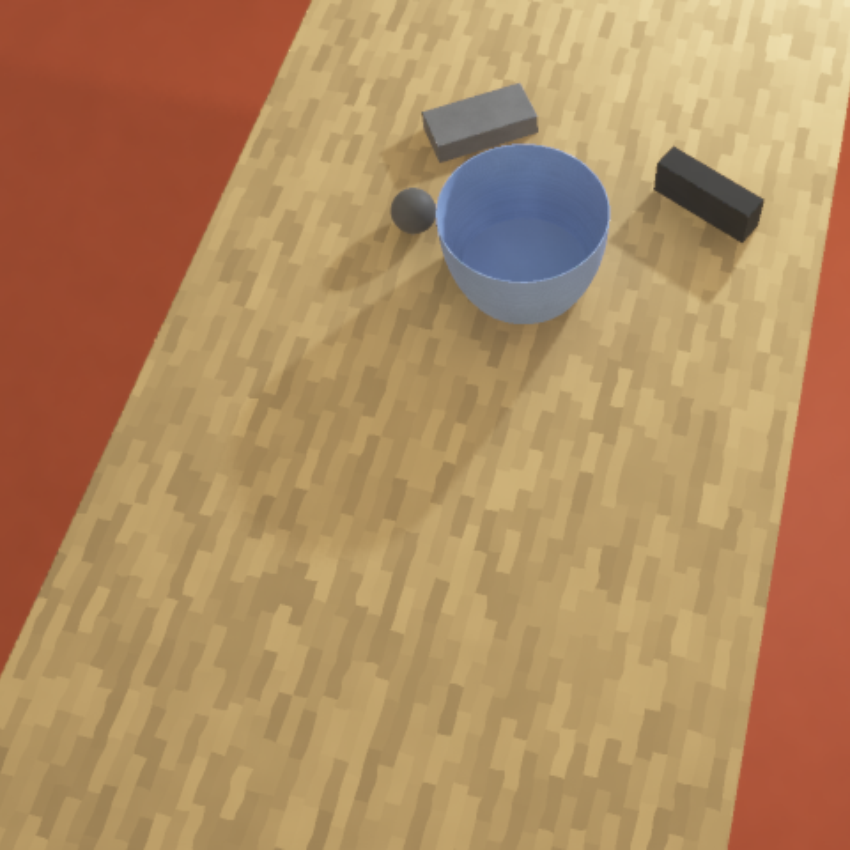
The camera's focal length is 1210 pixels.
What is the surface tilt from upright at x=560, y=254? 90°.
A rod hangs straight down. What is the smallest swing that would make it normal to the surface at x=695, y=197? 89°.
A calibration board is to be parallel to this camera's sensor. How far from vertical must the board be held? 61°.
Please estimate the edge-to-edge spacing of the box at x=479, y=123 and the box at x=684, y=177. 13.3 cm.
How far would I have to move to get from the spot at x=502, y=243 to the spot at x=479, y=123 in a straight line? 13.3 cm.
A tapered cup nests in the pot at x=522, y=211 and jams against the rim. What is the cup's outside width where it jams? 14.8 cm.
